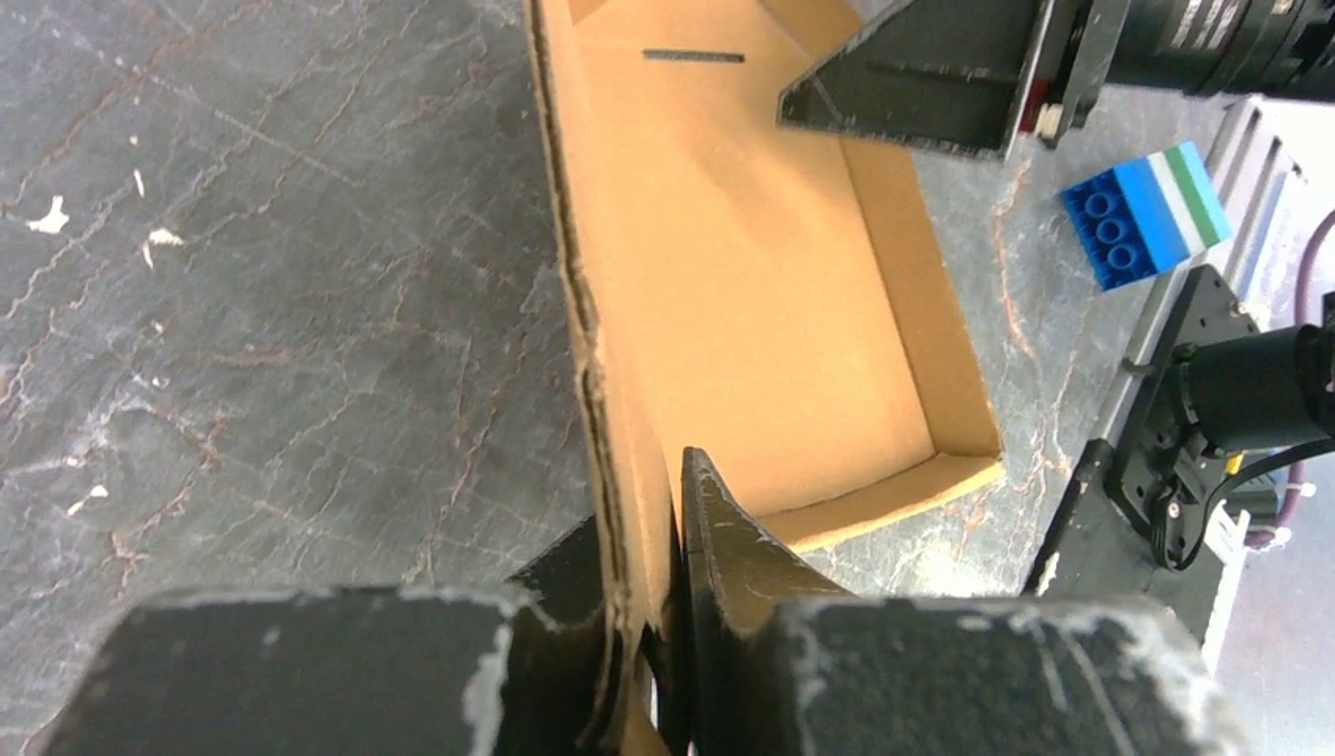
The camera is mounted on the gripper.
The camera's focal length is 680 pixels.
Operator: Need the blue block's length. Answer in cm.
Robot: 6.4 cm
